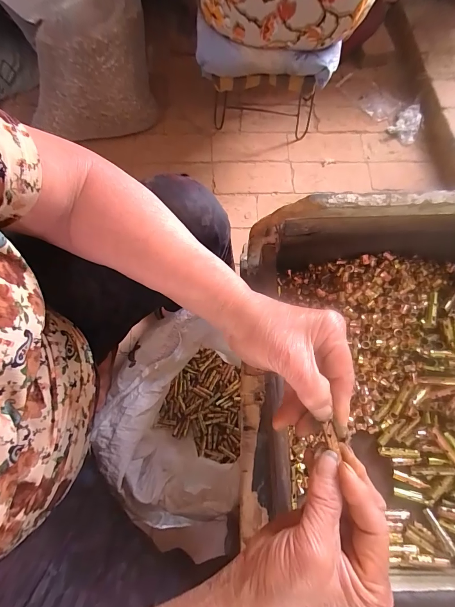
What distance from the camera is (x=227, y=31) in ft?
2.30

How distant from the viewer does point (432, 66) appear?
3.502 ft

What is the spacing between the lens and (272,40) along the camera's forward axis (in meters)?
0.70

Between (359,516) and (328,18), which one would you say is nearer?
(359,516)

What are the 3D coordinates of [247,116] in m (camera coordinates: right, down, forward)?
(0.064, -0.611, 1.026)

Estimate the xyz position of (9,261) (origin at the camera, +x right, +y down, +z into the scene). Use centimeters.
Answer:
(-19.5, -3.8, 28.1)

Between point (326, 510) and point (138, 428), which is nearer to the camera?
point (326, 510)

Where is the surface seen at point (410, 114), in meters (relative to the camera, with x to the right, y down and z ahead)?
(0.596, -0.615, 1.022)

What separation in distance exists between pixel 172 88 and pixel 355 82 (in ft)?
2.13

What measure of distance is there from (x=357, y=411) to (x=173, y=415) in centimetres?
42.1

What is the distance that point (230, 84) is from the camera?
2.532ft

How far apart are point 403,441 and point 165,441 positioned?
0.45 m

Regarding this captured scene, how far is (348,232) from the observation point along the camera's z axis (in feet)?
0.98

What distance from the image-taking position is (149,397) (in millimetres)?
515

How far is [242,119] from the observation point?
1.03 meters

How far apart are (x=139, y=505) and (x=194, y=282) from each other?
0.39 metres

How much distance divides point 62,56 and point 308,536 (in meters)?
1.00

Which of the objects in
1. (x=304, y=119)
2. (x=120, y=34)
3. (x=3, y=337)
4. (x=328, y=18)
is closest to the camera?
(x=3, y=337)

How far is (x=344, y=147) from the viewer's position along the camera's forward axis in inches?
41.80

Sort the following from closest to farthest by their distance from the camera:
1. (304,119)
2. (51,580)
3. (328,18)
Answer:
(51,580), (328,18), (304,119)

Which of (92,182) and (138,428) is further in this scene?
(138,428)

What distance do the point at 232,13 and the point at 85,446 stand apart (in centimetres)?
84.4

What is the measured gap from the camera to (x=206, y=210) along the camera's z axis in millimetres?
370
